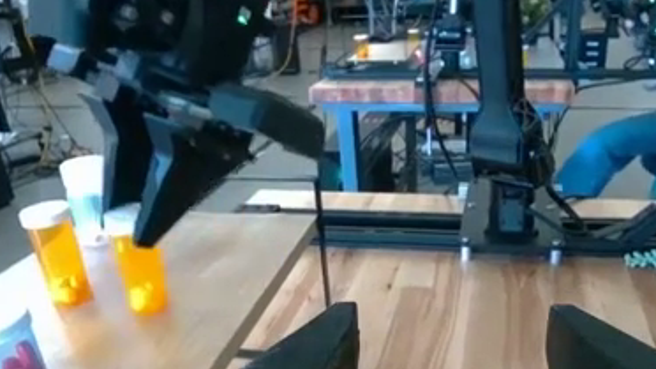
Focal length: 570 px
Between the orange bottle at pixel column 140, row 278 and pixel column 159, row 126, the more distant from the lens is the orange bottle at pixel column 140, row 278.
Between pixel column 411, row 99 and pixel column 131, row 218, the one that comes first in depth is pixel column 131, row 218.
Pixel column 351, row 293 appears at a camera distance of 634 mm.
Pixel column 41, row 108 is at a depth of 4874 mm.
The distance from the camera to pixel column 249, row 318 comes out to 347 mm.
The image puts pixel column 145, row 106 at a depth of 315 mm.
